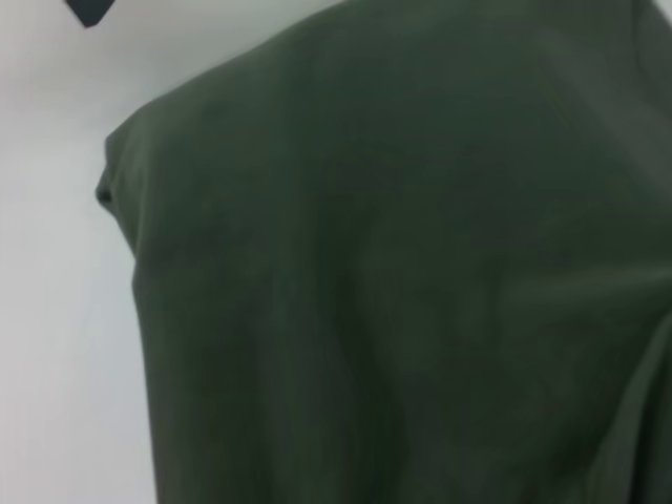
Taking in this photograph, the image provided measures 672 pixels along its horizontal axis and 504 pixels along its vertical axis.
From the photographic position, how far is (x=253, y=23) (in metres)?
0.307

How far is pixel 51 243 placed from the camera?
0.286 meters

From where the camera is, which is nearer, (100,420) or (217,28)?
(100,420)

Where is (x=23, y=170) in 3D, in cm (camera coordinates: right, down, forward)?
(-14.9, -3.9, 30.1)

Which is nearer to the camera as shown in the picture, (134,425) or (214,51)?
(134,425)

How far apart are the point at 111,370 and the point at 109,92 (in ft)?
0.432

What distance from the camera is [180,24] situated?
0.311m

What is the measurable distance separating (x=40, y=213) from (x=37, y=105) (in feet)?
0.187

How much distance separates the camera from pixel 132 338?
0.268 m

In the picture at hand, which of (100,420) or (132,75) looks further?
(132,75)

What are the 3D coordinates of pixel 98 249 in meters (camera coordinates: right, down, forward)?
(-0.108, -0.002, 0.282)

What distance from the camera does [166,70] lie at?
30.4 centimetres

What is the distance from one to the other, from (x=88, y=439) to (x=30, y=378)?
1.44 inches

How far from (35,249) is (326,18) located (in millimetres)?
162

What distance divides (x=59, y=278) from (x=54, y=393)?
49 mm

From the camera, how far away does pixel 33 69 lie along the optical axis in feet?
1.033

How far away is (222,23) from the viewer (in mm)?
308

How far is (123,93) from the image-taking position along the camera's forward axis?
0.995 feet

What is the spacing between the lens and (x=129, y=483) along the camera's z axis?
0.825ft

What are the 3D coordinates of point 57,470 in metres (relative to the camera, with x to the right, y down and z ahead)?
(-0.113, 0.086, 0.255)
